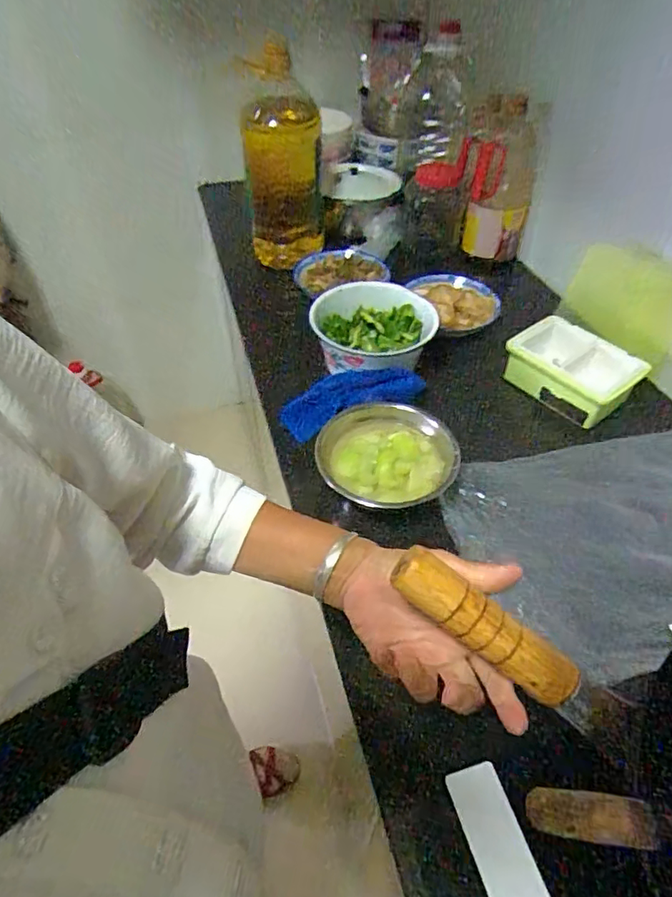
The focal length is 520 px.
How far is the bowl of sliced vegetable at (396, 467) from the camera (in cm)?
64.3
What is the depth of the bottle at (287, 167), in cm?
96.1
